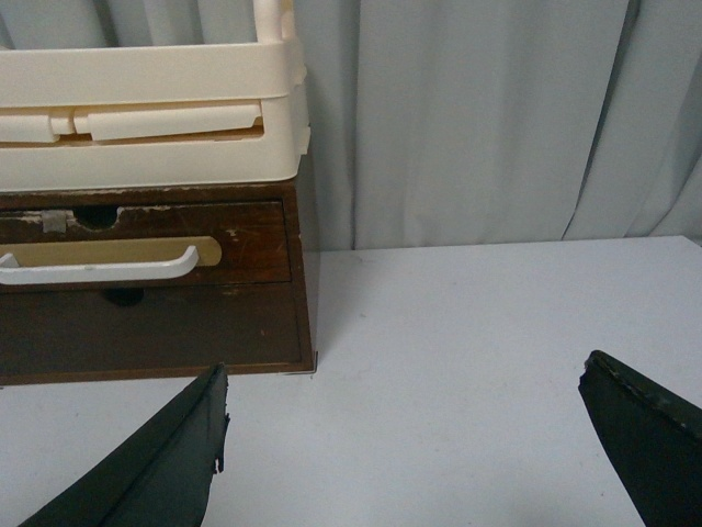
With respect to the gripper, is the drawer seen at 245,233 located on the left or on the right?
Left, judging by the image.
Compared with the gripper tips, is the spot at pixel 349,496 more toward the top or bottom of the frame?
The spot at pixel 349,496 is closer to the bottom edge than the gripper tips.
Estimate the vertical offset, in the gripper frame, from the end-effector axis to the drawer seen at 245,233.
Move the gripper 3.7in down.
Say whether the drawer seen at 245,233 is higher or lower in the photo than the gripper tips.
In the photo, the drawer seen at 245,233 appears higher than the gripper tips.
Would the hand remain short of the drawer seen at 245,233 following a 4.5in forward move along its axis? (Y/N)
Y
